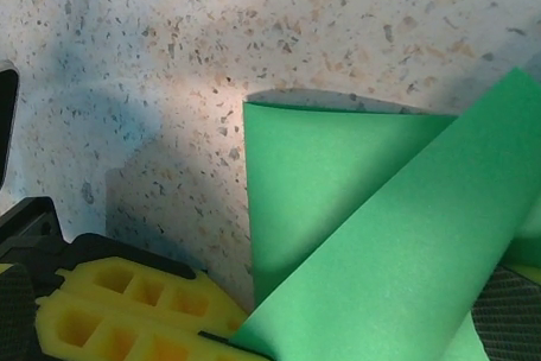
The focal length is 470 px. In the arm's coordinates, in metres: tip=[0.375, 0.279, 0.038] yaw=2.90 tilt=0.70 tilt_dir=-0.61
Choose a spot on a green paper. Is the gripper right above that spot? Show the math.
Green paper: at (401, 273)
Spot straight below the gripper: (300, 253)
Offset right in the image ≈ 0.024 m
Offset up in the image ≈ 0.003 m
Image right, in the arm's axes = (cos(yaw), sin(yaw)) = (cos(2.90), sin(2.90)) = (-0.971, 0.239)
Image up, in the arm's axes = (-sin(yaw), cos(yaw)) = (-0.239, -0.971)
Move = offset right * image right + offset up * image up = 0.024 * (-0.971, 0.239) + 0.003 * (-0.239, -0.971) = (-0.024, 0.003) m
Goal = tip + move = (0.375, 0.279) + (-0.024, 0.003) = (0.351, 0.282) m
Distance to move = sqrt((-0.024)^2 + 0.003^2) = 0.024 m
Lined up (within 0.02 m)? 0.024 >= 0.02, so no
